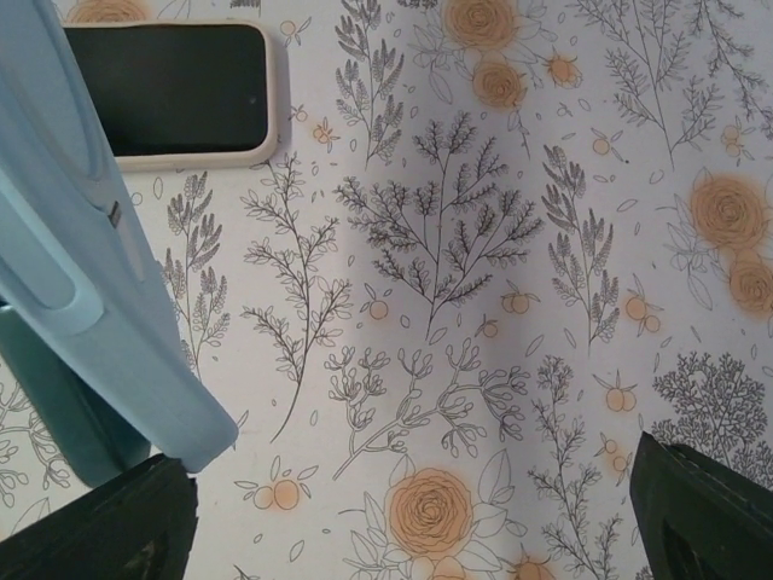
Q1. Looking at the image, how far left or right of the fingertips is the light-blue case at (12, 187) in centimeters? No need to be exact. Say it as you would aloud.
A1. Left by five centimetres

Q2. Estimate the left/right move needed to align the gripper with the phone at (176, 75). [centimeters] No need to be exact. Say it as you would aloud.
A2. Left by twelve centimetres

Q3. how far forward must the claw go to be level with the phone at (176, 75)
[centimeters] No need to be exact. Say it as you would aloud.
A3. Twenty centimetres

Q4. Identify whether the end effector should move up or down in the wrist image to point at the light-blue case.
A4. Up

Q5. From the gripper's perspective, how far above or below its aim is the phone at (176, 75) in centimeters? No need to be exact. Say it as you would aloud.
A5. Up by six centimetres

